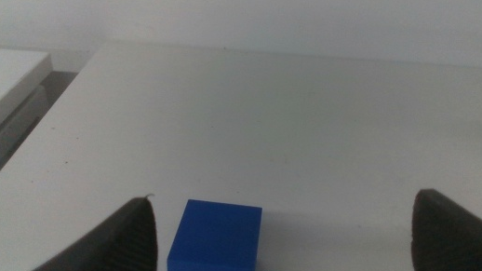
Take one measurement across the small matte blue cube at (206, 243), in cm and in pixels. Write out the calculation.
Actual size ≈ 5.0 cm
Opposite edges: (174, 240), (255, 250)
Size in the image = √((255 - 174)² + (250 - 240)²) = 82 px
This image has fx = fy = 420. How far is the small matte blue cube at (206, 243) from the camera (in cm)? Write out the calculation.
Distance from the camera = focal length · actual size / size in the image = 420 · 5.0 / 82 = 25.6 cm
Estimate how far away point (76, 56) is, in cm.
63.6
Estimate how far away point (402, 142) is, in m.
0.45
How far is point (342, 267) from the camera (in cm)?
31.0
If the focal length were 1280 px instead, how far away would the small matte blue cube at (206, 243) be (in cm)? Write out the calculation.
Distance from the camera = focal length · actual size / size in the image = 1280 · 5.0 / 82 = 78.0 cm
